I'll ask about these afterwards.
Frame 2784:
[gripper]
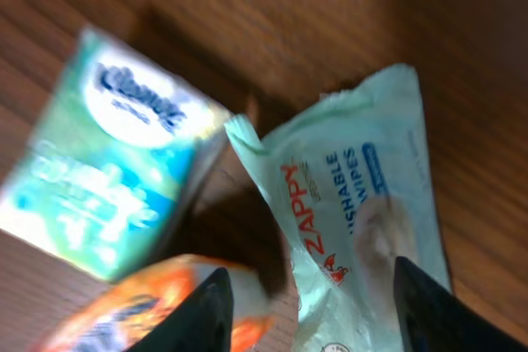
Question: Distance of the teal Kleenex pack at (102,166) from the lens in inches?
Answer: 3.8

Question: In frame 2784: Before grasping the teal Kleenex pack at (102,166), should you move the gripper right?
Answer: No

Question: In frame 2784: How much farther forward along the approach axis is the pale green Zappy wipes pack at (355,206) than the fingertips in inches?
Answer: 0.6

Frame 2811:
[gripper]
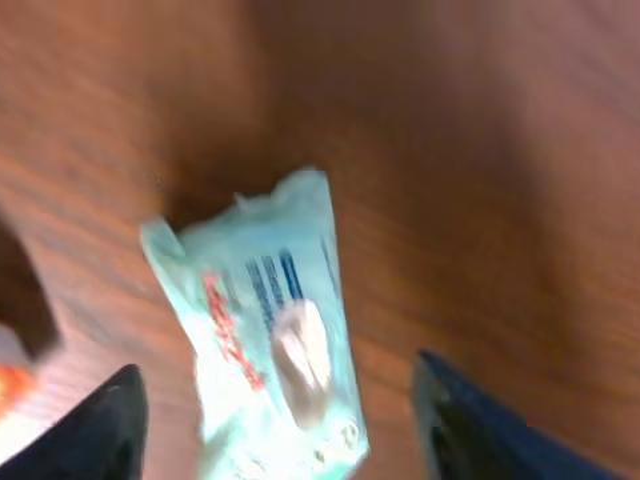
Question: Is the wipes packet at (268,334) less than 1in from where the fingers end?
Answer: No

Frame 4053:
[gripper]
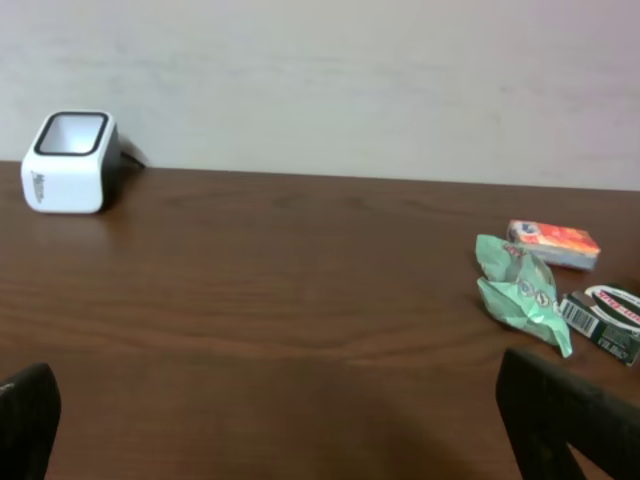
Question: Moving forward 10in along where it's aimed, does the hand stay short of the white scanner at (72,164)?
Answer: Yes

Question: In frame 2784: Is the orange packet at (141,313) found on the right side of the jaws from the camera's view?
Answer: No

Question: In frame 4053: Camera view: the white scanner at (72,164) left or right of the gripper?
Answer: left

